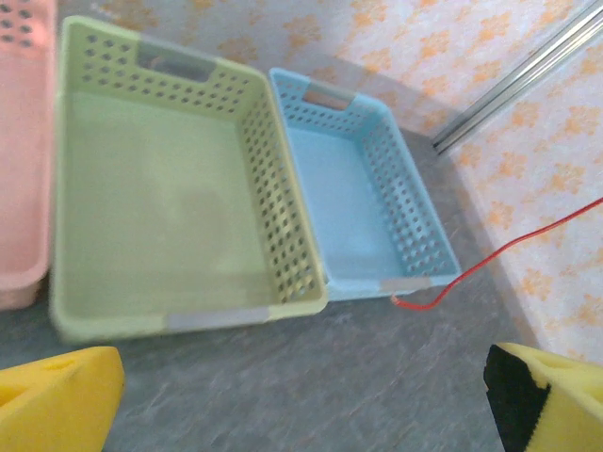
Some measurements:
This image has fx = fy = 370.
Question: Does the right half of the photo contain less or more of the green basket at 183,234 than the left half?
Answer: less

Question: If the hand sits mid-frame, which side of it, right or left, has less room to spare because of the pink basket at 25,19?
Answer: left

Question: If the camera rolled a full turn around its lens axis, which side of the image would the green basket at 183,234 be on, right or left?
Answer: left

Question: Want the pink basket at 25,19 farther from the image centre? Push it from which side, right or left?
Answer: right

